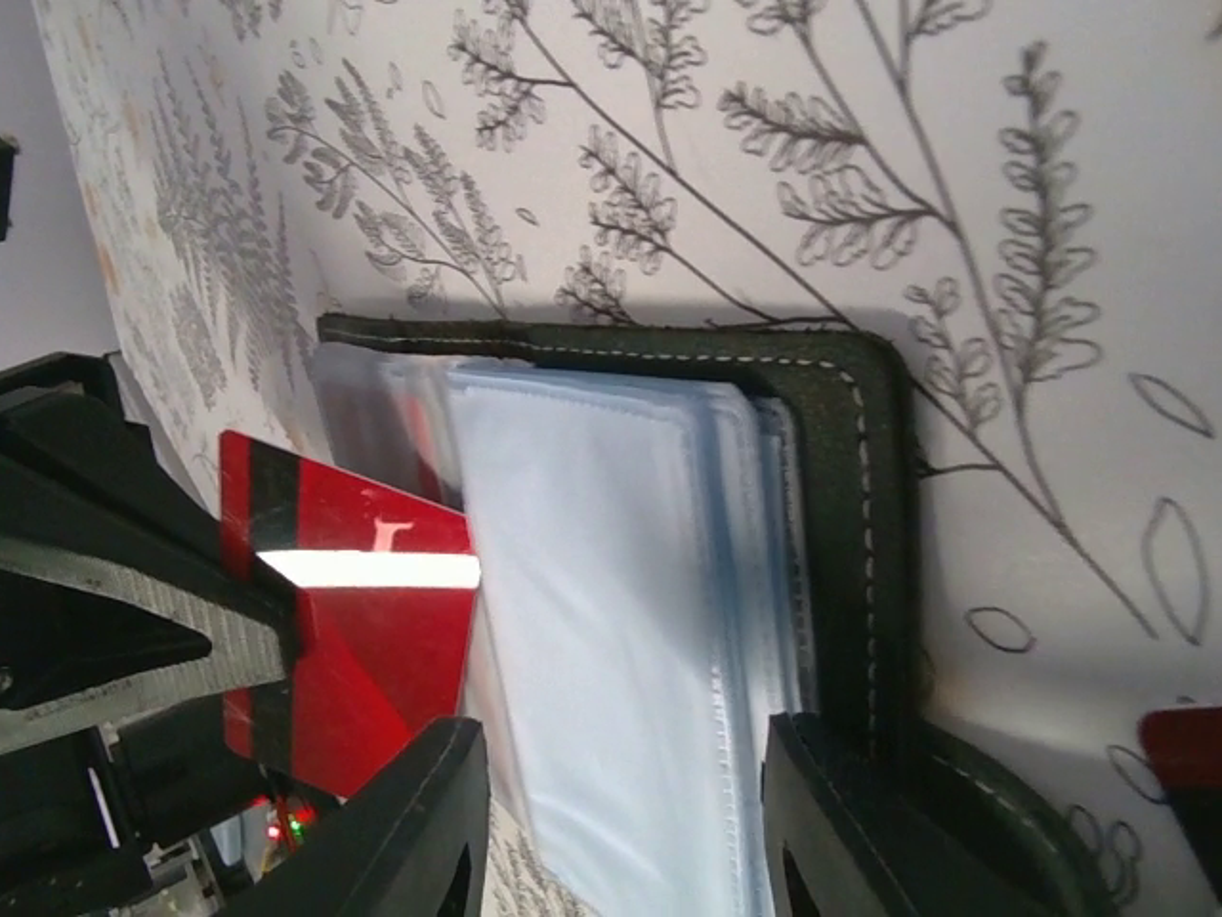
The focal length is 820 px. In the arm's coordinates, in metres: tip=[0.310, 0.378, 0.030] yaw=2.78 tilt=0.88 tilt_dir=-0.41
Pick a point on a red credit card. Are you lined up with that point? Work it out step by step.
Red credit card: pixel (365, 549)
Going straight down, the gripper lands at: (699, 720)
Gap right in the image ≈ -0.076 m
Gap up in the image ≈ -0.004 m
Image right, in the arm's axes = (cos(yaw), sin(yaw)) = (cos(2.78), sin(2.78)) = (-0.935, 0.354)
Image up, in the arm's axes = (-sin(yaw), cos(yaw)) = (-0.354, -0.935)
Move = gap right × image right + gap up × image up = -0.076 × (-0.935, 0.354) + (-0.004) × (-0.354, -0.935) = (0.072, -0.023) m
Target = tip + move = (0.310, 0.378) + (0.072, -0.023) = (0.382, 0.355) m
Length of the move = √(0.072² + (-0.023)²) = 0.076 m
Lined up (within 0.02 m)? 0.076 ≥ 0.02, so no
